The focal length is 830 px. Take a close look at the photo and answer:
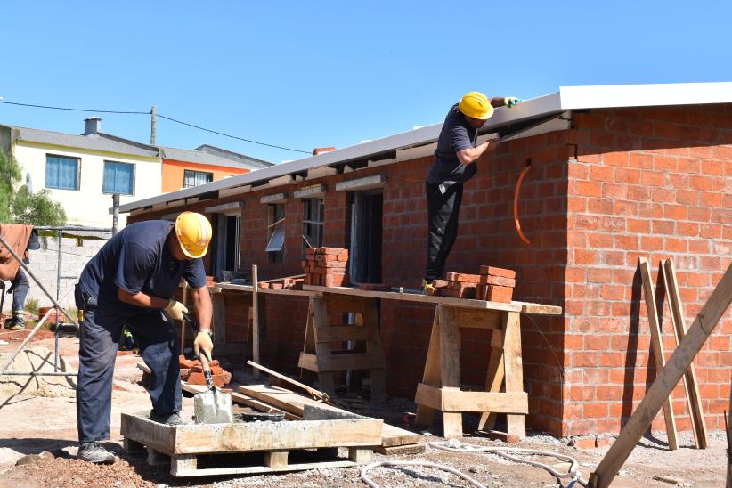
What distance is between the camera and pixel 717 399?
845 centimetres

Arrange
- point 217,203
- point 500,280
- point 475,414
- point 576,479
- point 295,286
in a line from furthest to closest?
point 217,203, point 295,286, point 475,414, point 500,280, point 576,479

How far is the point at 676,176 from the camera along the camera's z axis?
828 cm

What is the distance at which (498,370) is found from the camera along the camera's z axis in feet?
25.2

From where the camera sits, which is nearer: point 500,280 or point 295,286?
point 500,280

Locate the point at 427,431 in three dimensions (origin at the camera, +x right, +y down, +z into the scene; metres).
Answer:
(0.59, 1.78, 7.90)

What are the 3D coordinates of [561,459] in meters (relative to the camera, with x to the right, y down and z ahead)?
(1.58, 1.75, 6.73)

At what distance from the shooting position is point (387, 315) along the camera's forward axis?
1057cm

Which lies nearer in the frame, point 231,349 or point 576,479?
point 576,479

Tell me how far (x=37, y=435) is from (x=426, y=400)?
373cm

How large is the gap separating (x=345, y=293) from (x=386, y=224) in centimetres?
182

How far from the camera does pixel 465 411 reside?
7.52 m

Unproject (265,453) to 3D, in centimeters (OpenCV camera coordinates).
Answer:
(-73, 153, 606)

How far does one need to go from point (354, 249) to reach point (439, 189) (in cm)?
363

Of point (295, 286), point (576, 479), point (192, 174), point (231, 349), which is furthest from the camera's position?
point (192, 174)

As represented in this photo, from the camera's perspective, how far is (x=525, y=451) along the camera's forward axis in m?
6.85

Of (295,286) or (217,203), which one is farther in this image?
(217,203)

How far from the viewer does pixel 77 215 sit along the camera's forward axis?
37.2m

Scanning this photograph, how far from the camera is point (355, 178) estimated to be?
11539 mm

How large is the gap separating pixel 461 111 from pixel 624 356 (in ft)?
9.23

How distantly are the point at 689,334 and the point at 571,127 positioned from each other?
365 cm

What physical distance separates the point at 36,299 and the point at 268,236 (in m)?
14.8

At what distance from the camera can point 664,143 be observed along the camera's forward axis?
821 centimetres
